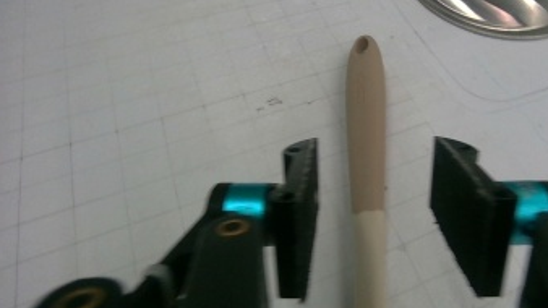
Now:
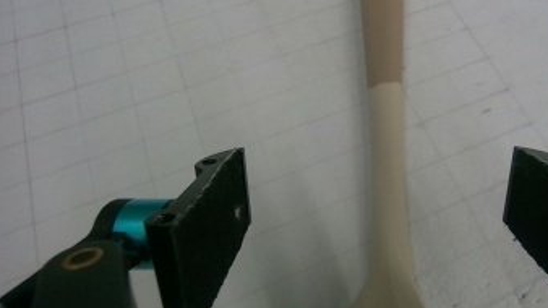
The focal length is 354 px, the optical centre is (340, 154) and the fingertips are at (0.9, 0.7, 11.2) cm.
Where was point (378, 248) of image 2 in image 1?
out of view
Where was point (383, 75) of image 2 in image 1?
[367, 202]
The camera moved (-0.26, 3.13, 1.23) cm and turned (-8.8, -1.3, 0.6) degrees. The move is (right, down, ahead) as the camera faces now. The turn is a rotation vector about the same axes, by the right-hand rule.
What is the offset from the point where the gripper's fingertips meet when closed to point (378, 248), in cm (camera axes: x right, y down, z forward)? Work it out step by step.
Same point in image 1: out of view, so can't triangulate
Depth ≈ 14.0 cm
Right of the camera = (x - centre x) × depth / focal length = (378 - 340) × 14.0 / 354 = 1.5 cm
Down from the camera = (y - centre y) × depth / focal length = (248 - 154) × 14.0 / 354 = 3.7 cm
From the fingertips = (right, down, depth) - fingertips = (1.5, 3.7, 14.0) - (0.9, 0.7, 11.2) = (0.6, 3.0, 2.8) cm
Between the fingers? no
